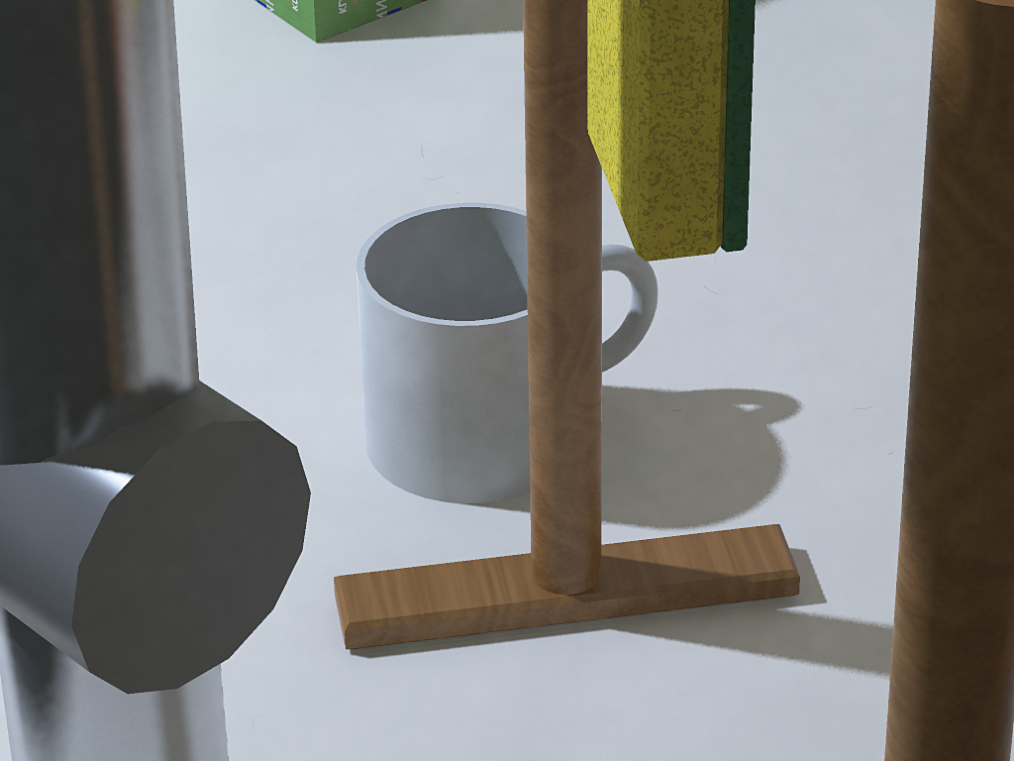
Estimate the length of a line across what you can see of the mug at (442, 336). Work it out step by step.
Real span ≈ 11.0 cm
Edges: (440, 205), (445, 502)
Span in pixels = √((445 - 440)² + (502 - 205)²) = 297 px
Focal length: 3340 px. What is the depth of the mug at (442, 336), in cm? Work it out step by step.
Depth = focal length × real span / span in pixels = 3340 × 11.0 / 297 = 123.7 cm
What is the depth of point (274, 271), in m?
1.344
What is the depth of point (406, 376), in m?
1.192
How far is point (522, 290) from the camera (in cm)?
124.9
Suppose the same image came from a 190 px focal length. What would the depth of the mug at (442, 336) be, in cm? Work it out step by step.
Depth = focal length × real span / span in pixels = 190 × 11.0 / 297 = 7.0 cm
